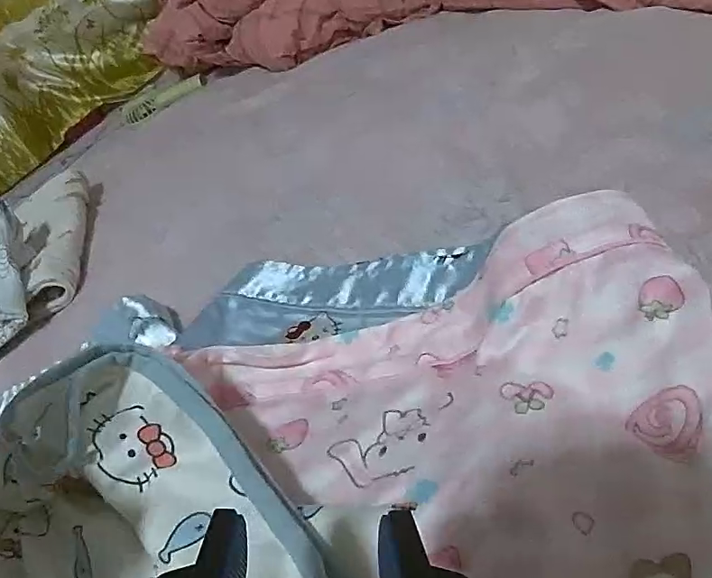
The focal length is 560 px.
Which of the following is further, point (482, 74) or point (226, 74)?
point (226, 74)

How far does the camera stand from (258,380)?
0.892 ft

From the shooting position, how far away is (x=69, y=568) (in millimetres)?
182

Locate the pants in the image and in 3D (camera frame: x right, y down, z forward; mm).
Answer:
(494, 425), at (49, 47, 187)

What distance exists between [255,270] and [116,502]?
0.184 meters

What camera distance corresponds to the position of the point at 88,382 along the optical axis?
21.6 cm

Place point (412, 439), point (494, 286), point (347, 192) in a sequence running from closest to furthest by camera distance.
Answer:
point (412, 439), point (494, 286), point (347, 192)

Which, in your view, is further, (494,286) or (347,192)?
(347,192)

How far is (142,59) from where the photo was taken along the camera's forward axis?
1.077 meters

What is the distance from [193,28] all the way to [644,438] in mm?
855

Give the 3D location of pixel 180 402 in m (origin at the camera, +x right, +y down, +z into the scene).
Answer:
(-0.074, 0.047, 0.221)

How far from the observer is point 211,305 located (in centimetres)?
33.1

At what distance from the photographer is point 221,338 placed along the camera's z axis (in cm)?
30.7

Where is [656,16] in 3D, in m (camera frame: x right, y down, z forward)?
(0.310, -0.294, 0.464)

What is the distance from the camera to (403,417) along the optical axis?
223 millimetres

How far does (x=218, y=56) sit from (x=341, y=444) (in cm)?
78.6

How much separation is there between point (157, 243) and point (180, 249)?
0.146ft

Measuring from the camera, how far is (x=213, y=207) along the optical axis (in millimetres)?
476
